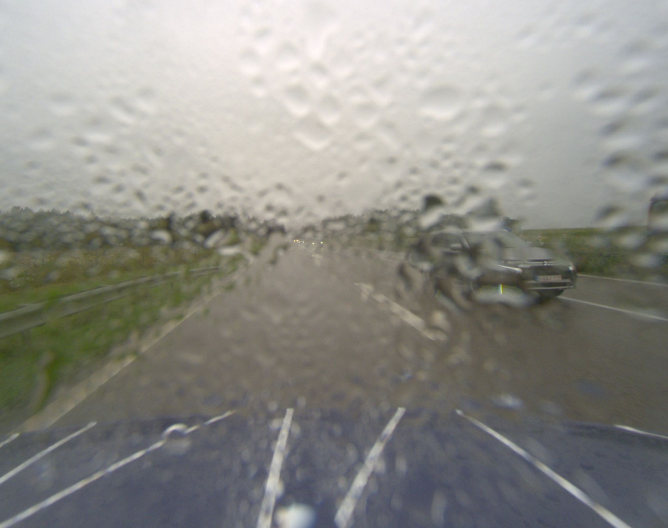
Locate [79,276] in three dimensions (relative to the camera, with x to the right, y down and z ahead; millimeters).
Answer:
(-11993, 596, 14023)

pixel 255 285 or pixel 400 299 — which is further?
pixel 255 285

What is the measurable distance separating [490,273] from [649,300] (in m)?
3.04

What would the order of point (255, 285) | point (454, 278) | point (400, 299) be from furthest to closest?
1. point (255, 285)
2. point (454, 278)
3. point (400, 299)

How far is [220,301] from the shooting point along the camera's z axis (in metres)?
8.86

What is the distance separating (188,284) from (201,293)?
2138 mm

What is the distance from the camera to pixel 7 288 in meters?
10.2

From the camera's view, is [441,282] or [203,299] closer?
[203,299]

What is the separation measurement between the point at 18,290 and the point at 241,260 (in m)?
15.7

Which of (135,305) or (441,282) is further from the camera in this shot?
(441,282)

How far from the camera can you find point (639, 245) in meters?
12.3

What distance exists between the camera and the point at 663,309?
24.7 ft

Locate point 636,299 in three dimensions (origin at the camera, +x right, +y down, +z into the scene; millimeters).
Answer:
(6756, 767, 8552)

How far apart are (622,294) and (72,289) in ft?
57.3

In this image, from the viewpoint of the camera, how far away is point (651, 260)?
36.3 ft

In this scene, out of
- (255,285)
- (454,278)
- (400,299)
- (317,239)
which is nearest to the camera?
(400,299)

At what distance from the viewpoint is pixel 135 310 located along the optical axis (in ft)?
24.5

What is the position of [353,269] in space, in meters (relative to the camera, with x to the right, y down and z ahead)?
(0.83, 0.24, 16.70)

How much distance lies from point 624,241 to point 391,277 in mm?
8455

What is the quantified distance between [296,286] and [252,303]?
2999 mm

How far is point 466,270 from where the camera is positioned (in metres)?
9.60

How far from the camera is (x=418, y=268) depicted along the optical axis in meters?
11.2

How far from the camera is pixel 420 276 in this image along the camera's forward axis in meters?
10.9
